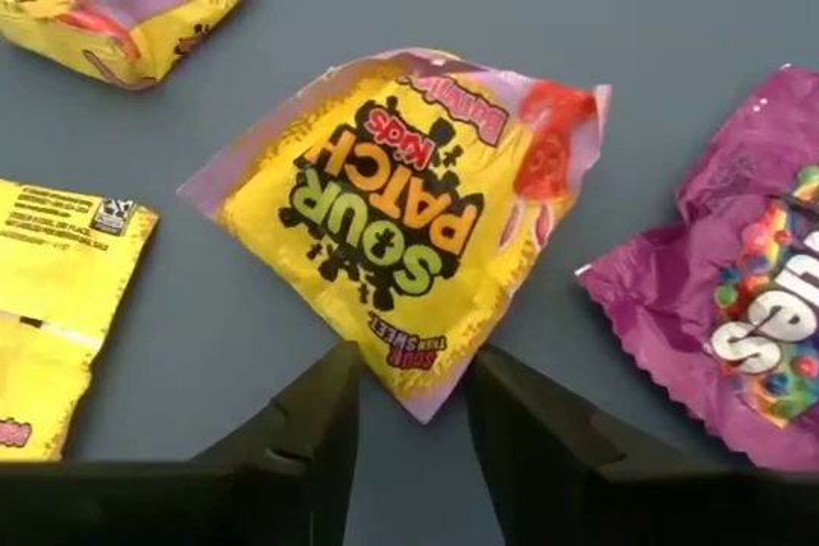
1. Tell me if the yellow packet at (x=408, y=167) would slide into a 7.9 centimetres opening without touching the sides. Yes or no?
yes
